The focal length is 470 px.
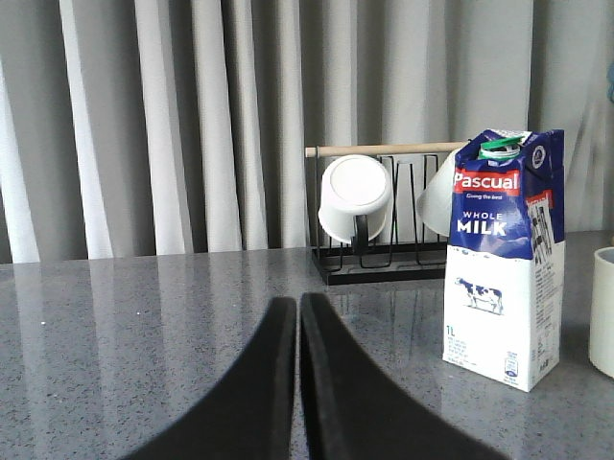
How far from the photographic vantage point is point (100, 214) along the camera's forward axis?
74.2 centimetres

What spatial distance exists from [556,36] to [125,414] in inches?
31.21

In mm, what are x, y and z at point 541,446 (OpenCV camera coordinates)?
(155, 158, 314)

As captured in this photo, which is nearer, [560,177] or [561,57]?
[560,177]

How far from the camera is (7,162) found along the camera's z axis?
2.337 ft

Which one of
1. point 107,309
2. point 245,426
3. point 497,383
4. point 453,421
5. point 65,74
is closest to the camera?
point 245,426

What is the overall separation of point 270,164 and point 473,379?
483mm

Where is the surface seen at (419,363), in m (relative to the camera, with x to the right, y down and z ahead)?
(0.100, 0.137, 0.420)

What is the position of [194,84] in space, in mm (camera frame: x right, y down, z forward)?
(-180, -198, 753)

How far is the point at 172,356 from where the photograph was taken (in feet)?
1.440

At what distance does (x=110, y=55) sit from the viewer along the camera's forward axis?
0.713 m

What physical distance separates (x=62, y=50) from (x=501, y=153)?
66.8cm

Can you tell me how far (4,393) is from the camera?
38.8 cm

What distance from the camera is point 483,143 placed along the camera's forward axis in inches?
15.15

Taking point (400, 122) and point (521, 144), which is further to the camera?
point (400, 122)

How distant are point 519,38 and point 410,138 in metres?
0.220

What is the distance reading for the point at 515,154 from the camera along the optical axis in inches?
14.17

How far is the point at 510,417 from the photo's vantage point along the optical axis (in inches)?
13.55

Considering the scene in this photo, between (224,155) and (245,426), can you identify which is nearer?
(245,426)

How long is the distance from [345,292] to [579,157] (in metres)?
0.515

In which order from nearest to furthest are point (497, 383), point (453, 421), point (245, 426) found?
1. point (245, 426)
2. point (453, 421)
3. point (497, 383)

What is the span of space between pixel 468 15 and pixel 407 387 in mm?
586

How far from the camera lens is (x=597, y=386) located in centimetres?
37.6
